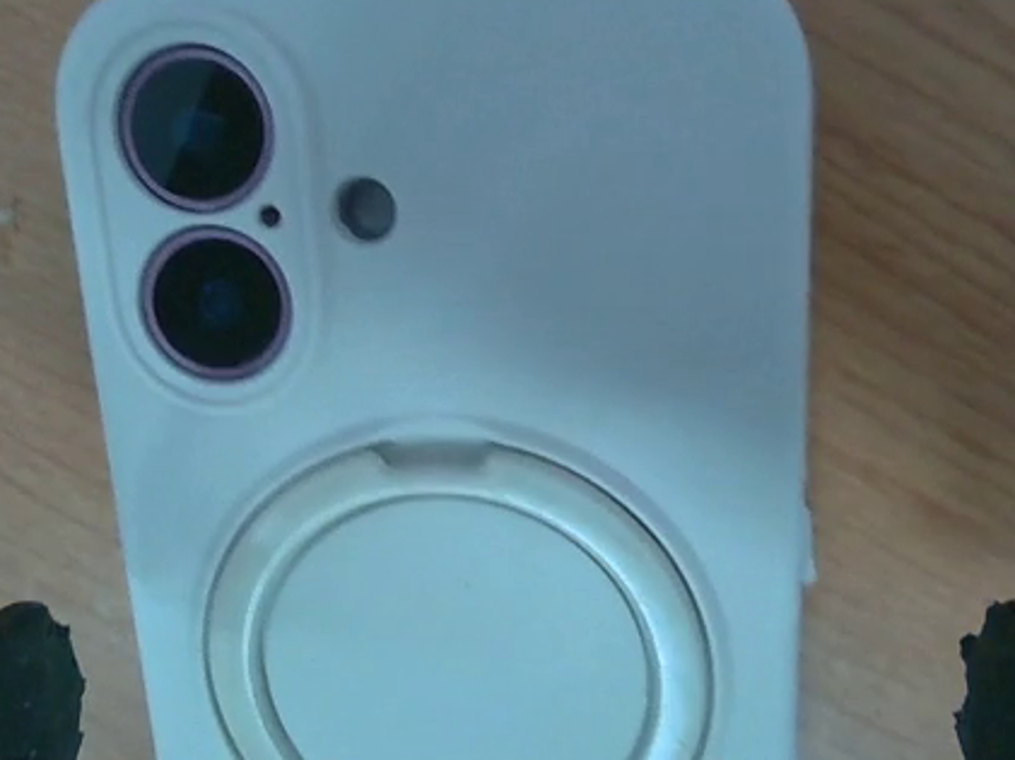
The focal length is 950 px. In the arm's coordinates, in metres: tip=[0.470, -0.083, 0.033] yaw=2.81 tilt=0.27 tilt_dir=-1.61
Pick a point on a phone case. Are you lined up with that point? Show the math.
Phone case: at (468, 563)
Going straight down, the gripper lands at: (526, 615)
Gap right in the picture: about -0.006 m
Gap up in the picture: about 0.006 m
Picture right, in the arm's axes = (cos(yaw), sin(yaw)) = (cos(2.81), sin(2.81)) = (-0.946, 0.326)
Picture up, in the arm's axes = (-sin(yaw), cos(yaw)) = (-0.326, -0.946)
Move = gap right * picture right + gap up * picture up = -0.006 * (-0.946, 0.326) + 0.006 * (-0.326, -0.946) = (0.004, -0.008) m
Target = tip + move = (0.470, -0.083) + (0.004, -0.008) = (0.474, -0.091) m
Length of the move = sqrt(0.004^2 + (-0.008)^2) = 0.009 m
Lined up (within 0.02 m)? 0.009 < 0.02, so yes
